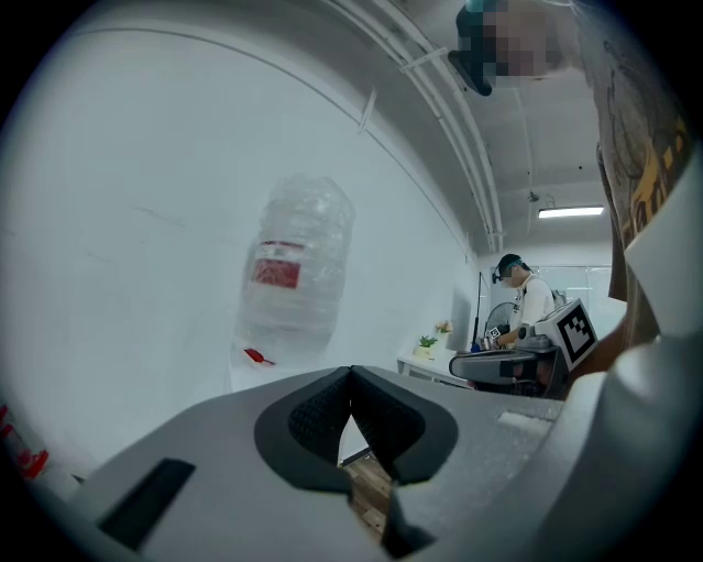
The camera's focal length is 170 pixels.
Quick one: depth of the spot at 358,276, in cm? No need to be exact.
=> 82cm
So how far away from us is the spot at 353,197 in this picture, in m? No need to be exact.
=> 0.81m
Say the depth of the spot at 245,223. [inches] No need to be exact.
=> 19in
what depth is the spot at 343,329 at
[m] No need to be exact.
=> 0.75m
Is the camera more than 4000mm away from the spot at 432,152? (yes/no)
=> no
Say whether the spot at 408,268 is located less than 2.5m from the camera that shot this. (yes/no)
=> yes
